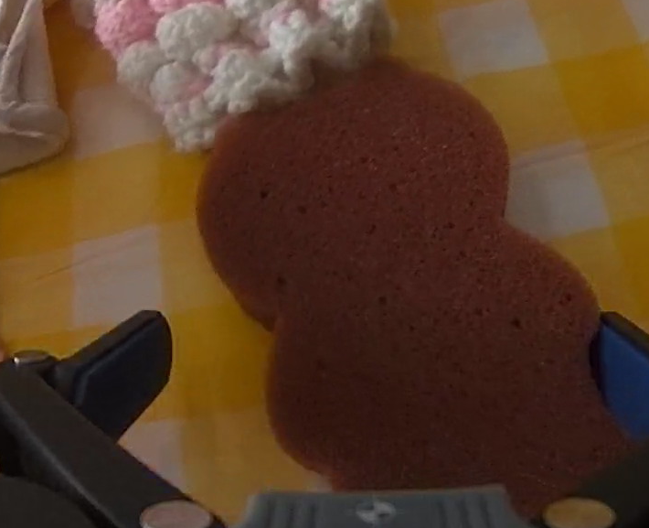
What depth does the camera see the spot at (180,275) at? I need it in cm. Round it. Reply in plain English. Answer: The camera is separated from the spot at (180,275) by 19 centimeters.
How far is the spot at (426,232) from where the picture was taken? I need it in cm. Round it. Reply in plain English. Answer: The depth at the spot at (426,232) is 15 centimeters.
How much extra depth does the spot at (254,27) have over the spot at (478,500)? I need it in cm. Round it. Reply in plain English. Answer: The spot at (254,27) is farther from the camera than the spot at (478,500) by 11 centimeters.
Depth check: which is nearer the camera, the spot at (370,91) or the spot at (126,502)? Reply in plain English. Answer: From the camera's viewpoint, the closer of the spot at (370,91) and the spot at (126,502) is the spot at (126,502).
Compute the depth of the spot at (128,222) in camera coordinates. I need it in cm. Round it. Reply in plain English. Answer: Looking through the camera, the spot at (128,222) is about 20 centimeters away.
